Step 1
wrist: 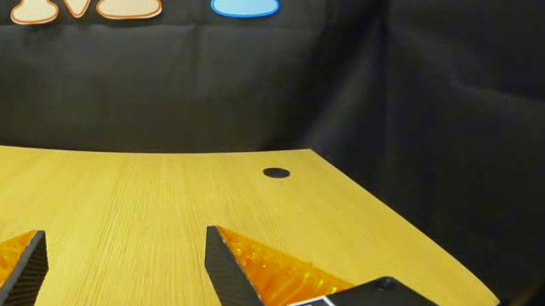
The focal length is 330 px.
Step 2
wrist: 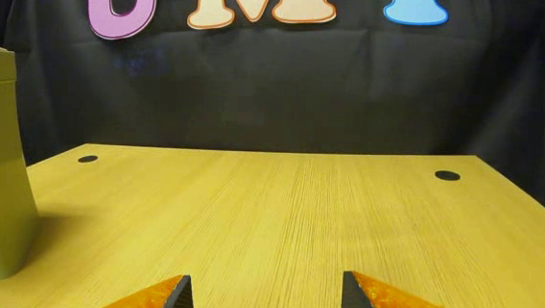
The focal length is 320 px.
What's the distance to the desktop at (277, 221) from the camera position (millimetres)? I'd estimate 409 mm.
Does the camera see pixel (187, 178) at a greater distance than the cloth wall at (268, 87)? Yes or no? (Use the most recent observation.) no
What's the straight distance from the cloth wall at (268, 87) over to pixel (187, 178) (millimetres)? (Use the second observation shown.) The distance is about 321 mm.
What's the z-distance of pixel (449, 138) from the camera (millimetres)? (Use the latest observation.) About 685 mm.
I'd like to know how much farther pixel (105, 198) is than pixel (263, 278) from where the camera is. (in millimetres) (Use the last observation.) About 178 mm further away.
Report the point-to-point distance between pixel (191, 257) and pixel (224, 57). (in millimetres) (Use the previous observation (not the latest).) Around 527 mm, point to point.
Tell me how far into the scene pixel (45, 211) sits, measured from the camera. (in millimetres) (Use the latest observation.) It's about 401 mm away.
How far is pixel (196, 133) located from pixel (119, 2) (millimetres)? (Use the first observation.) approx 395 mm
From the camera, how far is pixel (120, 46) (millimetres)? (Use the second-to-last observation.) 622 mm, roughly.
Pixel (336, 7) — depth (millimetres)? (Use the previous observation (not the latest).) About 768 mm.
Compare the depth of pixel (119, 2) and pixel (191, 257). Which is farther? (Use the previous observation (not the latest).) Pixel (119, 2), by depth.
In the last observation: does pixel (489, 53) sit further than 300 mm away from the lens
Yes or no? yes
